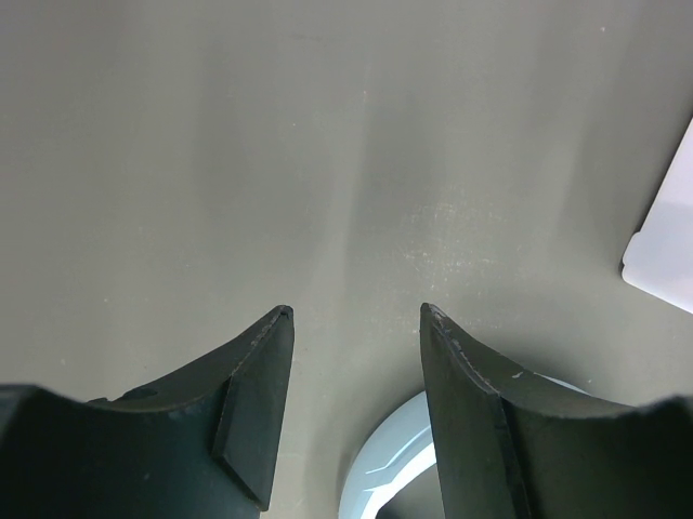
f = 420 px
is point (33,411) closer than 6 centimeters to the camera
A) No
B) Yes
B)
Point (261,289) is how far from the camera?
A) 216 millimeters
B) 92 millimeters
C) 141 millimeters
A)
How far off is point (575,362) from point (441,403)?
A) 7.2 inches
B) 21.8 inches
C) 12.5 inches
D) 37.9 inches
A)
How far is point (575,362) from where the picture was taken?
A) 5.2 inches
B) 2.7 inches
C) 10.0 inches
C)
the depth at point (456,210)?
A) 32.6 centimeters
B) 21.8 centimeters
B)
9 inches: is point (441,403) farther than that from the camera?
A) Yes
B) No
B)
